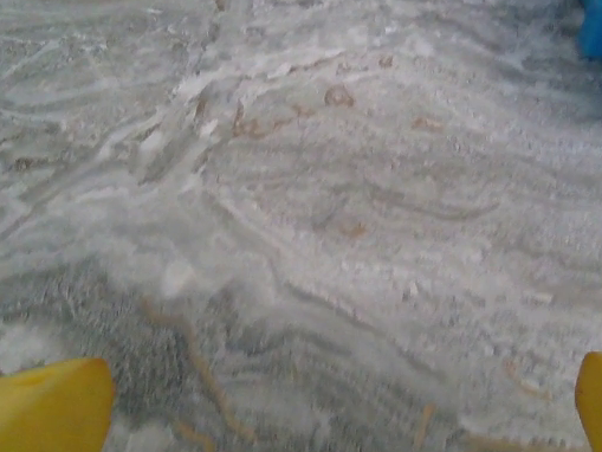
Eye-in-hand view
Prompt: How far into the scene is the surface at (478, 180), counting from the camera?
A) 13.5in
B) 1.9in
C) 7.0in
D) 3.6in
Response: C

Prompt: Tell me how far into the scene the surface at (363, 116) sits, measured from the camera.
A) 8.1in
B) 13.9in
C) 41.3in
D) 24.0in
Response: A

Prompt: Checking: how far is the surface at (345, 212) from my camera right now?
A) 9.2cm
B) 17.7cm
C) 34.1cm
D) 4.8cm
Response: B

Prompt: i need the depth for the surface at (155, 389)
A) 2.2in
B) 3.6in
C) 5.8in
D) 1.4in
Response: C

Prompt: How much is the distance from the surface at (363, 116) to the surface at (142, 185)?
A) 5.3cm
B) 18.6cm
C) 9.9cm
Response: C

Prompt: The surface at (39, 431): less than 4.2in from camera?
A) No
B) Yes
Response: B

